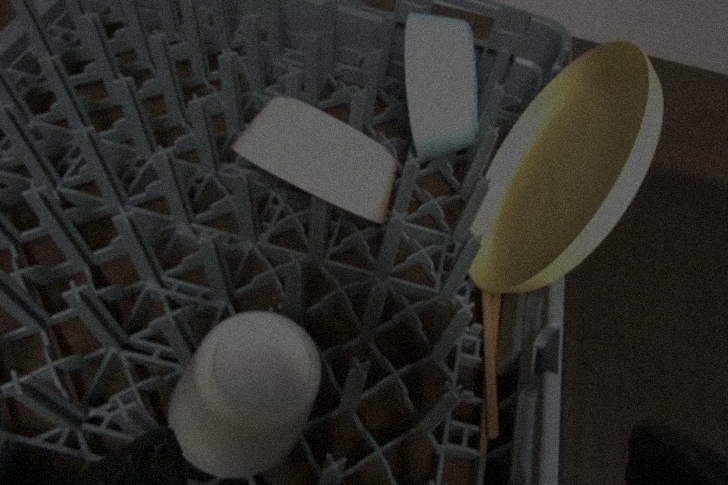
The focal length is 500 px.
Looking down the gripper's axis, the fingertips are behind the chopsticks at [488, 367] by twenty-two centimetres.
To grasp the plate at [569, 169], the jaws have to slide right.
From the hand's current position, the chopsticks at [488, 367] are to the right.
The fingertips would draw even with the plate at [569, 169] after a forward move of twenty-eight centimetres.
